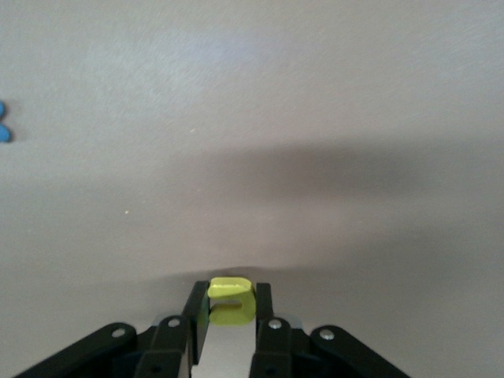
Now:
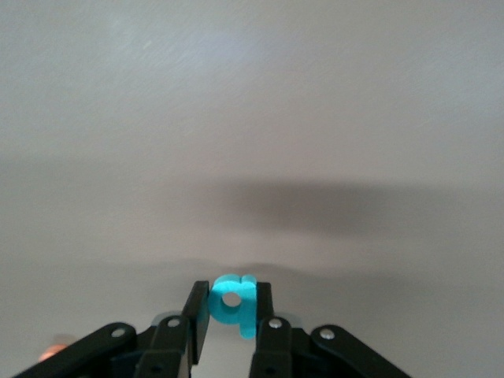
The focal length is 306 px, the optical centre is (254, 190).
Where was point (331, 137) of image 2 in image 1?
[322, 266]
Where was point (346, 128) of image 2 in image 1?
[335, 256]
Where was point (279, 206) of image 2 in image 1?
hidden
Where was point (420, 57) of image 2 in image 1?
[399, 177]
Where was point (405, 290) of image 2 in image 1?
out of view
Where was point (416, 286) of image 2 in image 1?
out of view
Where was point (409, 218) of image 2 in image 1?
[418, 327]
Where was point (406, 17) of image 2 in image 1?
[377, 142]
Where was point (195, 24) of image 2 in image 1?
[166, 185]
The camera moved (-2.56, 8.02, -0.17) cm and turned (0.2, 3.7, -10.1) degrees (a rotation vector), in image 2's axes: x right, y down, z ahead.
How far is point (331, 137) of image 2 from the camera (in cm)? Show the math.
Match in image 1: (322, 266)
Lens distortion: small
Corrected for the turn = (322, 266) rotated by (-0.2, -3.7, 10.1) degrees = (287, 275)
Disparity in y = 275 - 137 = 138 px
Pixels from centre = 275 - 190 = 85 px
Depth = (focal length × move down - pixels from centre × move ahead) / disparity = (306 × 8.02 - 85 × (-0.17)) / 138 = (2454.12 - (-14.45)) / 138 = 2468.57 / 138 = 17.9 cm
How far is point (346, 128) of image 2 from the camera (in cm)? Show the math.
Match in image 1: (335, 256)
Lens distortion: small
Corrected for the turn = (335, 256) rotated by (-0.2, -3.7, 10.1) degrees = (302, 268)
Disparity in y = 268 - 128 = 140 px
Pixels from centre = 268 - 190 = 78 px
Depth = (focal length × move down - pixels from centre × move ahead) / disparity = (306 × 8.02 - 78 × (-0.17)) / 140 = (2454.12 - (-13.26)) / 140 = 2467.38 / 140 = 17.6 cm
